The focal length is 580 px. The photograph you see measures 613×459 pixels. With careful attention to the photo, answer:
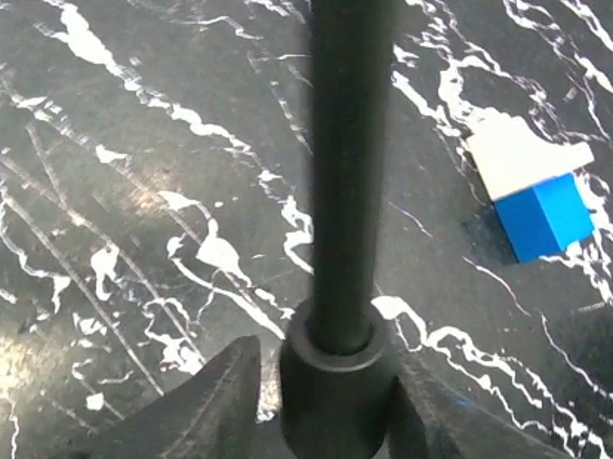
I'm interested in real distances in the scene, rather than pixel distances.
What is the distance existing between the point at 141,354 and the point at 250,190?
90 millimetres

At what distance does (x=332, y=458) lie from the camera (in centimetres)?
11.9

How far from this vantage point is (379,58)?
0.222ft

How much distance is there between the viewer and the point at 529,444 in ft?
0.259

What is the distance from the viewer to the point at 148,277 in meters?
0.247

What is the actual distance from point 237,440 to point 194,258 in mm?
153

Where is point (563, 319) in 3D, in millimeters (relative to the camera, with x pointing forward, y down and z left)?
(333, 53, -152)

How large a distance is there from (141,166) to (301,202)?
7.6 cm

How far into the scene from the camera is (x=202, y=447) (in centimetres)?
8.0

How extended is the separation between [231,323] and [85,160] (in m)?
0.093

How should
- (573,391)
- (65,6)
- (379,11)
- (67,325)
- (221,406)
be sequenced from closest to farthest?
(379,11) < (221,406) < (67,325) < (65,6) < (573,391)

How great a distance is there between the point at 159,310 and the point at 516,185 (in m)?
0.200

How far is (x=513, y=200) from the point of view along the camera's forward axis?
32.1cm

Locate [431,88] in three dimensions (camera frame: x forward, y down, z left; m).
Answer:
(0.337, -0.080, -0.072)

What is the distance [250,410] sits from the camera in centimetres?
12.9

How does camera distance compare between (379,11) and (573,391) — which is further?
(573,391)

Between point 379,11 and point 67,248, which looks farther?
point 67,248

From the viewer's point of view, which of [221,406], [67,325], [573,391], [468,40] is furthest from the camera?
[468,40]

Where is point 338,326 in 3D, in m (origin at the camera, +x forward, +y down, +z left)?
(0.099, 0.017, -0.005)

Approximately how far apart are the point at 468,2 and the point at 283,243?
20.5cm

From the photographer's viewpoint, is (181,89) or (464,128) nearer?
(181,89)

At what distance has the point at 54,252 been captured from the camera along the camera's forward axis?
0.772 ft

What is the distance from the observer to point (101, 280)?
24.0 centimetres
